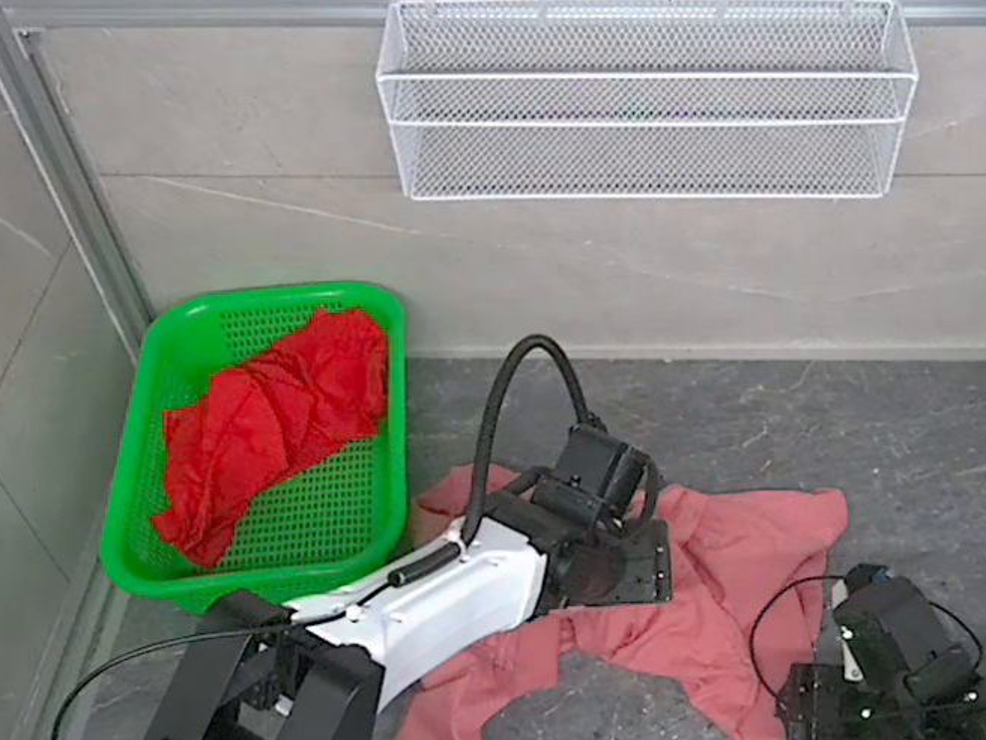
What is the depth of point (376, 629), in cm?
54.7
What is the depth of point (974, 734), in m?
0.667
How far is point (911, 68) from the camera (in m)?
0.869
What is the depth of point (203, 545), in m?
1.039
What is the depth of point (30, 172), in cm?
103.0
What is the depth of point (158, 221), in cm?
112.0
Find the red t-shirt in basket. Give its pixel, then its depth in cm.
(332, 378), 114.7 cm
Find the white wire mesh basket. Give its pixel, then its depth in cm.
(475, 112), 89.8 cm
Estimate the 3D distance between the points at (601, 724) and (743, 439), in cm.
35.6
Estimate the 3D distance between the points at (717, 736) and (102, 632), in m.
0.588
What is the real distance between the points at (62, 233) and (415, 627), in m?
0.743
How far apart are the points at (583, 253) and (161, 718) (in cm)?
74.4
